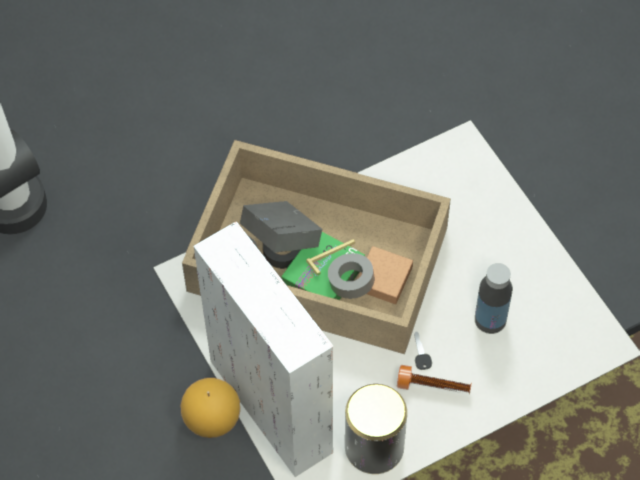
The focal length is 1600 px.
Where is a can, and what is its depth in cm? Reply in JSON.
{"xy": [375, 428], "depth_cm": 188.2}
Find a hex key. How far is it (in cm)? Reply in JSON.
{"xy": [326, 254], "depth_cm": 209.1}
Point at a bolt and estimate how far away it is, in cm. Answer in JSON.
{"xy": [428, 381], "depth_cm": 201.3}
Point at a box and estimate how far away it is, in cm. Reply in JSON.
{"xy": [267, 348], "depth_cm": 175.0}
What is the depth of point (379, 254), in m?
2.105
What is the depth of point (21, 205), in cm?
213.7
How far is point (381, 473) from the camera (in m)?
1.965
